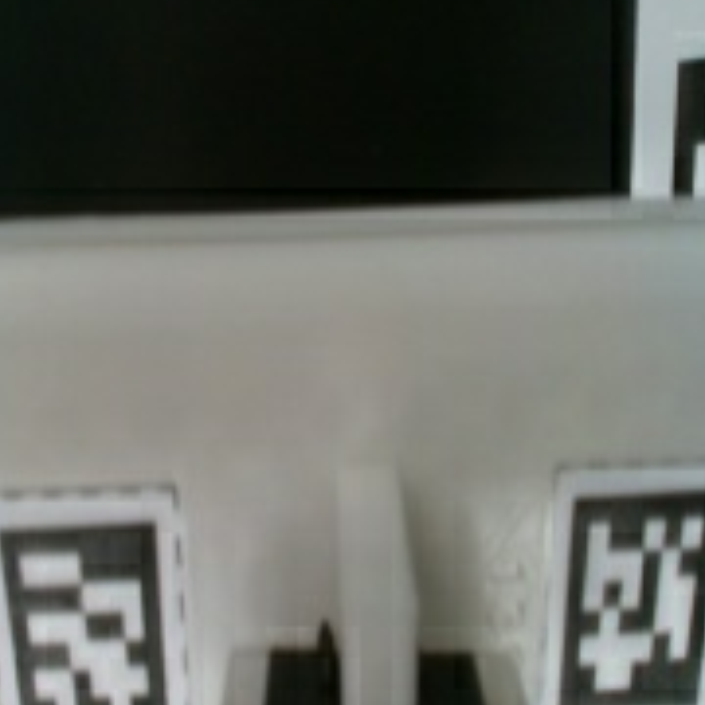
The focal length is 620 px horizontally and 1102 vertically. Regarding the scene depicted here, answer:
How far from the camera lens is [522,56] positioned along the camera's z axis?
15.1cm

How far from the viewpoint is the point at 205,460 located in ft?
0.339

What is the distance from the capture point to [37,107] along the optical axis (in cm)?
13.8

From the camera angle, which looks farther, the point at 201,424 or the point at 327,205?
the point at 327,205

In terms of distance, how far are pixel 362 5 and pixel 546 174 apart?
0.052 meters

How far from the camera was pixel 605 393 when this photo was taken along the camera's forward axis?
4.12 inches

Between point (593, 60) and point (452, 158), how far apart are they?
0.120 ft

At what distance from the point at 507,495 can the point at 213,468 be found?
0.050m

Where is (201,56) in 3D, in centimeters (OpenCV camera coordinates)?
(-3.4, -3.8, 14.1)

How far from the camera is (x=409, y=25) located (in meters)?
0.146

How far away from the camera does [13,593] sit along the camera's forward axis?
0.107 m

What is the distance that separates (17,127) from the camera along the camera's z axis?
138 mm

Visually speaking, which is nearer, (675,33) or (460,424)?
(460,424)

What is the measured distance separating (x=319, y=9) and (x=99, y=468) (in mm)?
76

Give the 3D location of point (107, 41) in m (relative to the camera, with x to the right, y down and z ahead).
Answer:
(-0.055, -0.039, 0.137)

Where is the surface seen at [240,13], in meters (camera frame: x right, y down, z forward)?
(-0.025, -0.043, 0.140)

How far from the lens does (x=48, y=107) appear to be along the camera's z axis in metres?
0.138

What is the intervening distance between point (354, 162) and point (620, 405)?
0.070 m

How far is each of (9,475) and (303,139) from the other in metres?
0.075

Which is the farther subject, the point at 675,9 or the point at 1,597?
the point at 675,9

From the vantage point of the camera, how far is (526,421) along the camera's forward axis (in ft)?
0.343
